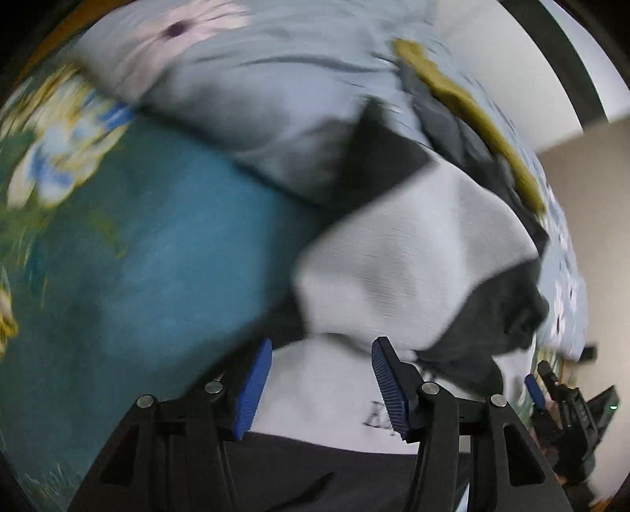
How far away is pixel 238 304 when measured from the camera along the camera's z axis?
165 mm

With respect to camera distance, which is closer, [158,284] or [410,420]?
[410,420]

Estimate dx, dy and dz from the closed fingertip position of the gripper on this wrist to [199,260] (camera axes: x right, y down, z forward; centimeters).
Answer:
(-8.5, -4.4, 2.8)

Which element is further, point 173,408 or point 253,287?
point 253,287

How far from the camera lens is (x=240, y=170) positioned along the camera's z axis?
7.12 inches

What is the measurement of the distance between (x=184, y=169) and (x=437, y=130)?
0.914 feet

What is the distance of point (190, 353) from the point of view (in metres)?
0.145

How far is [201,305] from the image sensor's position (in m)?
0.155

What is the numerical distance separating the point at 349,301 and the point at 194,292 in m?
0.106

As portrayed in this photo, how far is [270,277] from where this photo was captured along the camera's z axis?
0.176 m

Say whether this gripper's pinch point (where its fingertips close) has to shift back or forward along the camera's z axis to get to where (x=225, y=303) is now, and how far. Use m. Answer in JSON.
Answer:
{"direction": "forward", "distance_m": 0.031}

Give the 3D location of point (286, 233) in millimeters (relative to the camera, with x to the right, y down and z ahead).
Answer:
(-25, -32, 188)

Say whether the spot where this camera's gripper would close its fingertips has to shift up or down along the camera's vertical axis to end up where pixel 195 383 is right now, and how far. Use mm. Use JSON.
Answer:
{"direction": "down", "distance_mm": 41}

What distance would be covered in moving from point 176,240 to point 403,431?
17.6 cm

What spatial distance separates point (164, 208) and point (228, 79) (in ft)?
0.353

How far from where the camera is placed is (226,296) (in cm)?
16.3

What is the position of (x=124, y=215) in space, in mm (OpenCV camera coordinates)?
(-147, -44, 136)

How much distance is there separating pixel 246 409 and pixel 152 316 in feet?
0.369

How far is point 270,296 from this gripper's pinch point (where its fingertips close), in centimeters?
5.8

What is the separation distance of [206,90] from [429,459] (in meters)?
0.225

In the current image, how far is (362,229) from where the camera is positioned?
0.142m

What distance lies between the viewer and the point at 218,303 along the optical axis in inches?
6.29

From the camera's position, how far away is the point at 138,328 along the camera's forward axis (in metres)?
0.131

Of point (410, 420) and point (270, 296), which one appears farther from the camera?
point (270, 296)

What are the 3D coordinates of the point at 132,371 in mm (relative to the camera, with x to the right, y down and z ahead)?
(-131, 69, 123)
